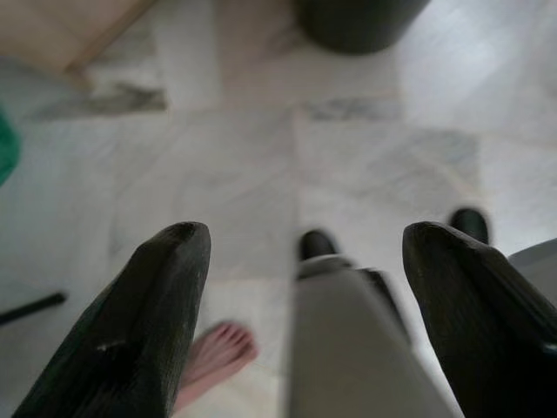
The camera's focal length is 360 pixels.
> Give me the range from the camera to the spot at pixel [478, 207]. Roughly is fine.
~62 cm
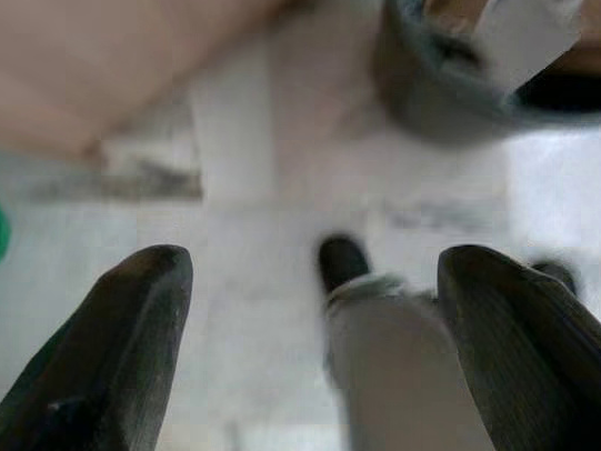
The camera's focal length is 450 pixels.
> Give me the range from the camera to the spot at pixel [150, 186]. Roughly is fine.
~66 cm
